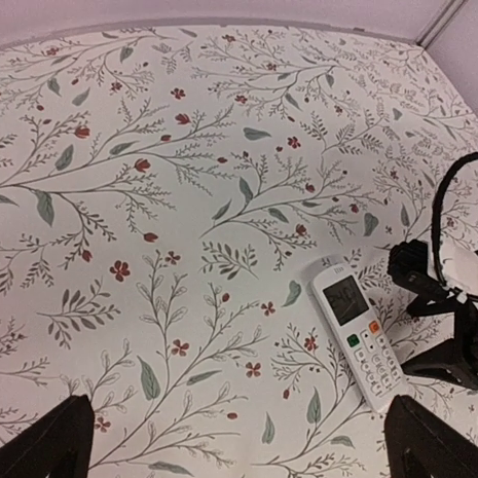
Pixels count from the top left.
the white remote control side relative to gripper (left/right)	right
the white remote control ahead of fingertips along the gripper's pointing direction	17.9 cm
